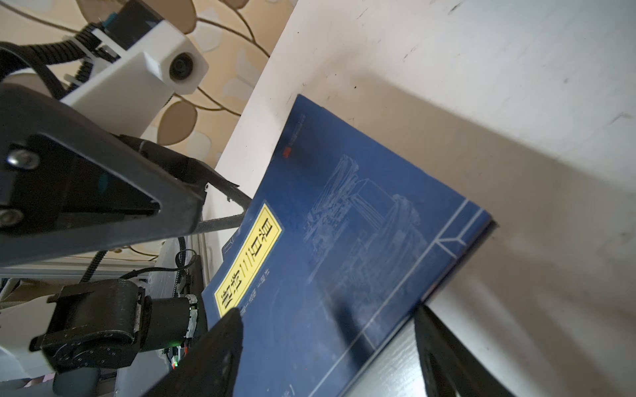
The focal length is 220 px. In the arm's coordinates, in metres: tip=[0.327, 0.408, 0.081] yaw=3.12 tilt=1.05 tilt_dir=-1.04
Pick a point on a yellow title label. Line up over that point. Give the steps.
Yellow title label: pixel (266, 230)
Spot straight below the gripper: (347, 318)
Gap right in the picture ≈ -0.068 m
Gap up in the picture ≈ 0.049 m
Picture right, in the arm's axes = (cos(yaw), sin(yaw)) = (cos(3.12), sin(3.12)) = (-1.000, 0.022)
Picture up, in the arm's axes = (-sin(yaw), cos(yaw)) = (-0.022, -1.000)
Move = gap right × picture right + gap up × picture up = -0.068 × (-1.000, 0.022) + 0.049 × (-0.022, -1.000) = (0.067, -0.050) m
New position = tip + move = (0.327, 0.408) + (0.067, -0.050) = (0.394, 0.358) m
Distance to move = √(0.067² + (-0.050)²) = 0.084 m
Lined up already (within 0.02 m)? 0.084 ≥ 0.02, so no
